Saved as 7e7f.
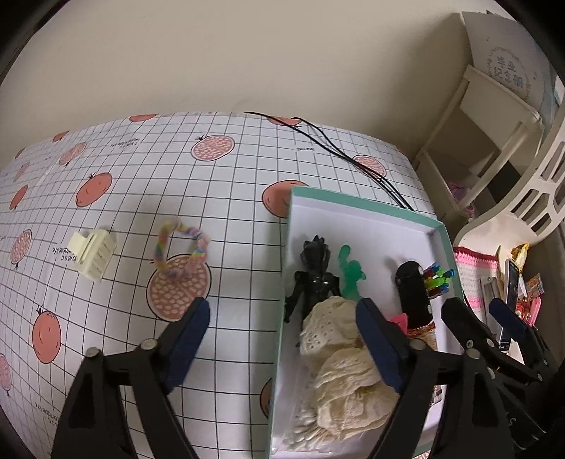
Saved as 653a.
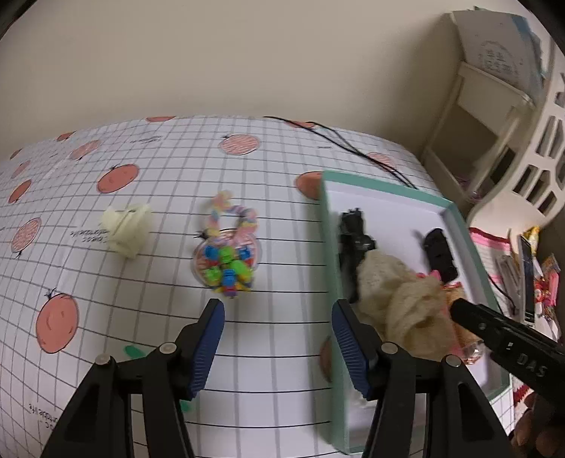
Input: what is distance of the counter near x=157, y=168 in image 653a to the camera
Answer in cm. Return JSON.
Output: {"estimate_cm": 28.7}
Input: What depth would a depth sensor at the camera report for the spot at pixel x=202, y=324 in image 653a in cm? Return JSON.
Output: {"estimate_cm": 8.5}
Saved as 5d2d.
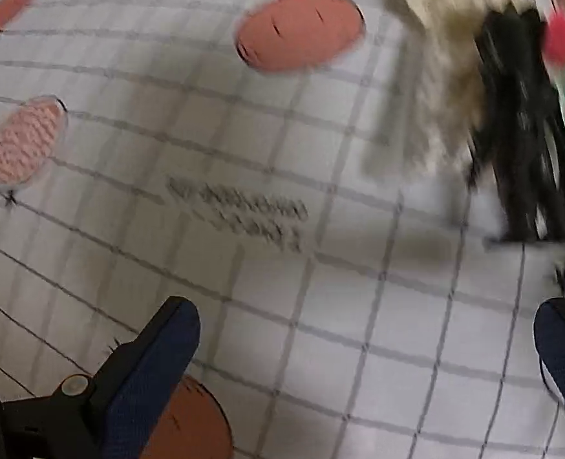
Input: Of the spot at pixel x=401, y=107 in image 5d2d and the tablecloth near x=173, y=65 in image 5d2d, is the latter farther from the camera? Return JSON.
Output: {"estimate": true}
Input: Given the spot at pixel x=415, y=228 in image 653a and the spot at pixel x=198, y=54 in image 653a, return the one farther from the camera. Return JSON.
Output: {"estimate": "spot at pixel x=198, y=54 in image 653a"}
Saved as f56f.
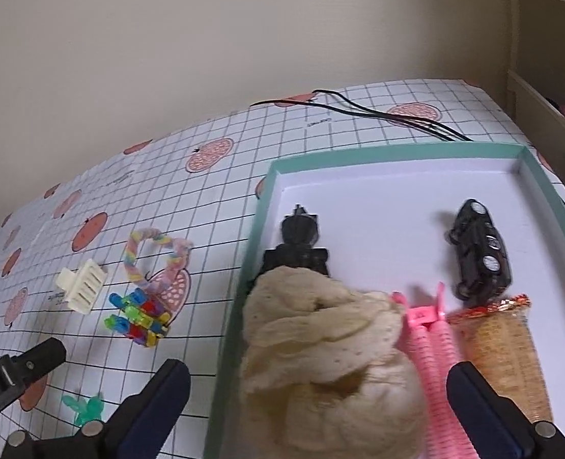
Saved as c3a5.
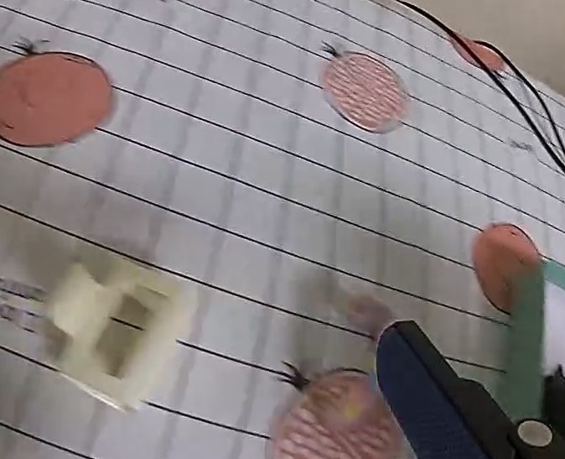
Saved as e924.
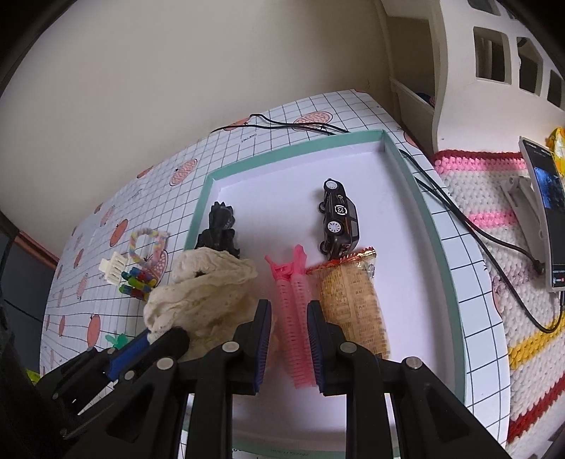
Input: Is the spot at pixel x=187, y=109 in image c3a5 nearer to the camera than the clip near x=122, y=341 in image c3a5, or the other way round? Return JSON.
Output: {"estimate": "clip near x=122, y=341 in image c3a5"}
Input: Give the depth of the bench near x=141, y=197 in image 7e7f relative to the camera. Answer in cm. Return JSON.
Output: {"estimate_cm": 22.9}
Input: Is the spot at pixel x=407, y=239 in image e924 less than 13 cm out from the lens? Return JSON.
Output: {"estimate": false}
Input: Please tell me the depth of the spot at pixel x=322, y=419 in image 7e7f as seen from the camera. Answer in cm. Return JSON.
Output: {"estimate_cm": 11.0}
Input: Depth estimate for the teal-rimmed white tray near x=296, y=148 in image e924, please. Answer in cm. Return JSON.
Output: {"estimate_cm": 23.2}
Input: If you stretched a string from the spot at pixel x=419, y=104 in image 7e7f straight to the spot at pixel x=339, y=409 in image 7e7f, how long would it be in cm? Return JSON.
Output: {"estimate_cm": 55.4}
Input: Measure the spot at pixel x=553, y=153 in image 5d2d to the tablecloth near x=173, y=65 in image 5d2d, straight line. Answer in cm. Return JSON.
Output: {"estimate_cm": 18.9}
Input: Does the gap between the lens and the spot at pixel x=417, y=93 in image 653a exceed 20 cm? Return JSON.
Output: {"estimate": true}
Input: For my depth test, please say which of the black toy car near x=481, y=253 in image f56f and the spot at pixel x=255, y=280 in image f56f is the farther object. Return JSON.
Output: {"estimate": "spot at pixel x=255, y=280 in image f56f"}
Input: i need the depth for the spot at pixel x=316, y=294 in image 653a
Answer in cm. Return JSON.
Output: {"estimate_cm": 20.1}
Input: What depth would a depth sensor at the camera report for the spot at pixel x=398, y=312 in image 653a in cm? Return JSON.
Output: {"estimate_cm": 13.4}
